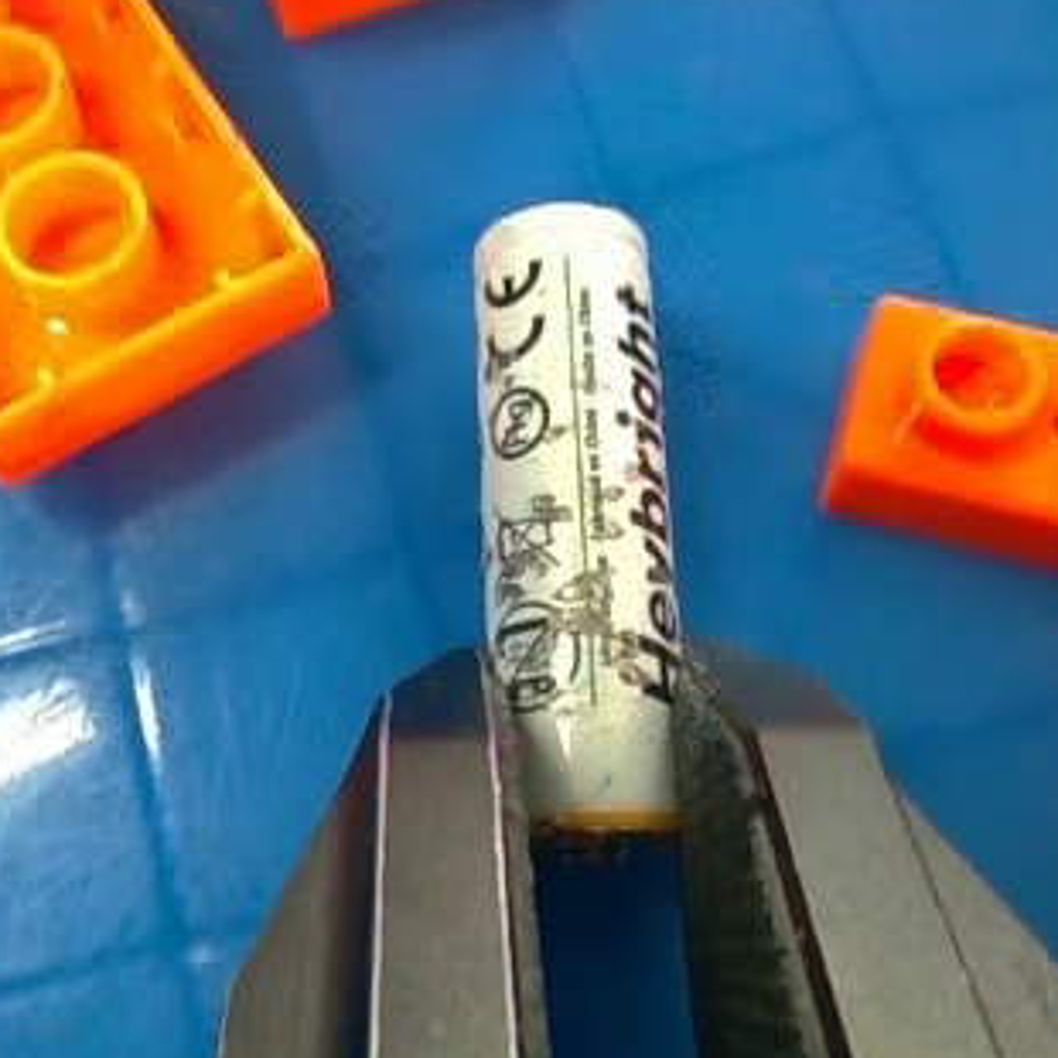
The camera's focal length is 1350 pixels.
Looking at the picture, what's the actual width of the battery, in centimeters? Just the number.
1.5
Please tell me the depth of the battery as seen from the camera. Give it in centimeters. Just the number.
10.5
